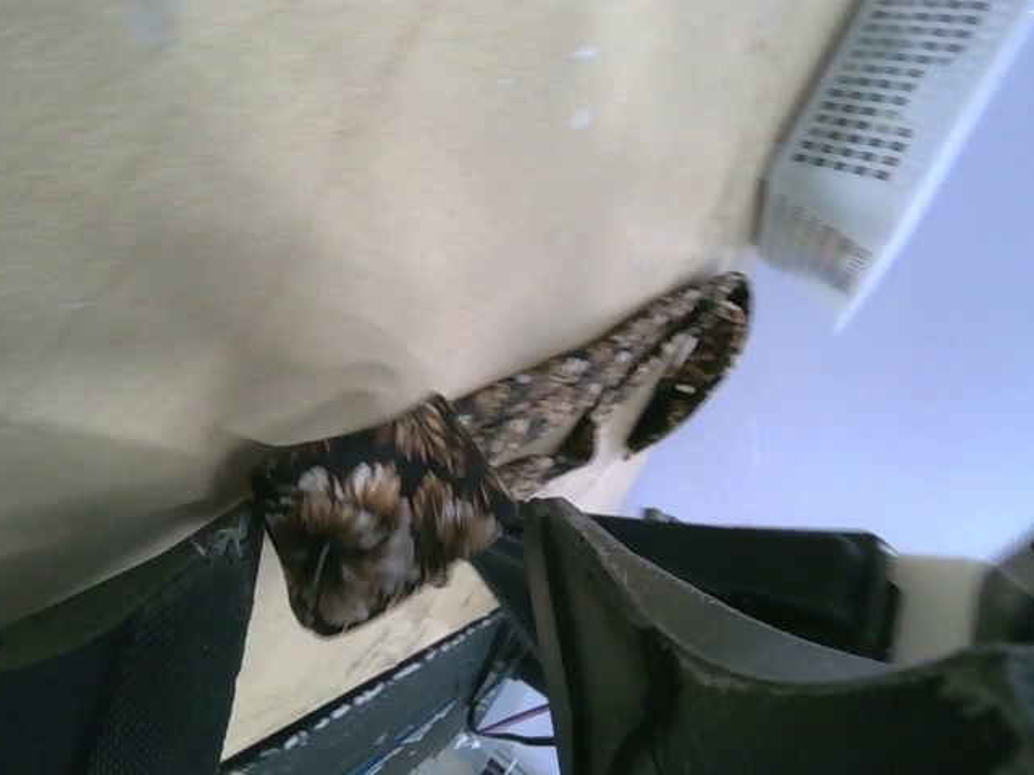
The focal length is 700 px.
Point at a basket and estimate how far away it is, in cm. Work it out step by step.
Pixel: (910, 76)
Endpoints: (812, 91), (948, 170)
Size in the image = √((948 − 812)² + (170 − 91)²) = 157 px
Actual size ≈ 11.1 cm
Distance = focal length × actual size ÷ size in the image = 700 × 11.1 ÷ 157 = 49.5 cm
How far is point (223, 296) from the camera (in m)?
0.121
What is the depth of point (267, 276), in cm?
12.8
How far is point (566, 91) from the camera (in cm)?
19.2
